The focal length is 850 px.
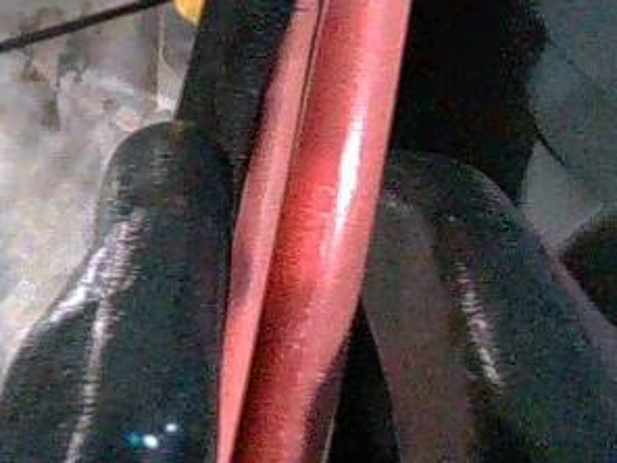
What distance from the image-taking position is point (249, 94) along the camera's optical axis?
0.332 feet

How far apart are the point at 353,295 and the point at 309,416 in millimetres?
12

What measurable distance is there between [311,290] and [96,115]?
1157mm

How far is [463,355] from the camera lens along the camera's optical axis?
6.6cm

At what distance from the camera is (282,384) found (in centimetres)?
7.9

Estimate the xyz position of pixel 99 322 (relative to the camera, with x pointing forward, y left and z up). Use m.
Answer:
(0.061, 0.015, -0.006)

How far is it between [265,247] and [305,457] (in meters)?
0.022

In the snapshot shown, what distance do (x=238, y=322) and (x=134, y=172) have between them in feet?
0.061

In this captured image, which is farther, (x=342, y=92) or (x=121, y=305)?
(x=342, y=92)

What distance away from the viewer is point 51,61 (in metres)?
1.256

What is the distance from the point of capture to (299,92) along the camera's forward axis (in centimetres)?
9.7

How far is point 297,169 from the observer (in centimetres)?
8.3

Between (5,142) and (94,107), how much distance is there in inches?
5.35

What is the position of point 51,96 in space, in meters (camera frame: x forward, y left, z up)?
(1.205, 0.379, 0.197)

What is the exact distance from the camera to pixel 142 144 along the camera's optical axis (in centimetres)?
8.0

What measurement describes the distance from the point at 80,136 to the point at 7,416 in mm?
1143

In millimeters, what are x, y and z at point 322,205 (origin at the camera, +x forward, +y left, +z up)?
(80, -1, 3)

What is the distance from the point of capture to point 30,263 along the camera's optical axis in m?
1.013

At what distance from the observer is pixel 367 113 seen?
8.2cm
